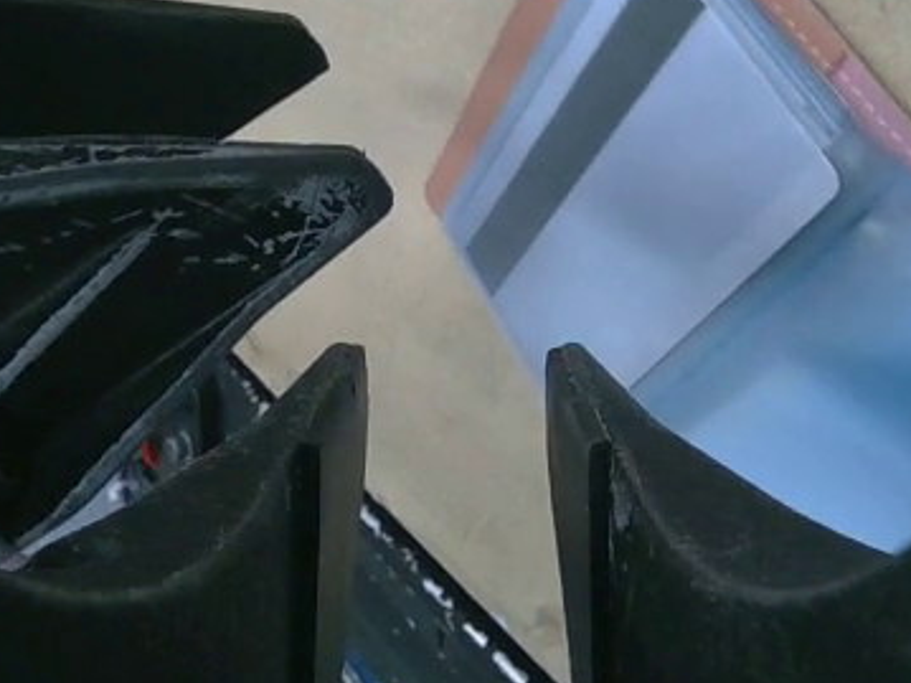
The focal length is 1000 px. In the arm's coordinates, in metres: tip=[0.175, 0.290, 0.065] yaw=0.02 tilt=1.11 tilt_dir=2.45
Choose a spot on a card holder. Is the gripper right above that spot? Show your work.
Card holder: pixel (681, 184)
Going straight down, the gripper lands at: (676, 311)
Gap right in the picture ≈ 0.000 m
Gap up in the picture ≈ 0.023 m
Picture right, in the arm's axes = (cos(yaw), sin(yaw)) = (cos(0.02), sin(0.02)) = (1.000, 0.020)
Picture up, in the arm's axes = (-sin(yaw), cos(yaw)) = (-0.020, 1.000)
Move = gap right × picture right + gap up × picture up = 0.000 × (1.000, 0.020) + 0.023 × (-0.020, 1.000) = (0.000, 0.023) m
New position = tip + move = (0.175, 0.290) + (0.000, 0.023) = (0.175, 0.313) m
Distance to move = √(0.000² + 0.023²) = 0.023 m
Lined up (within 0.02 m)? 0.023 ≥ 0.02, so no
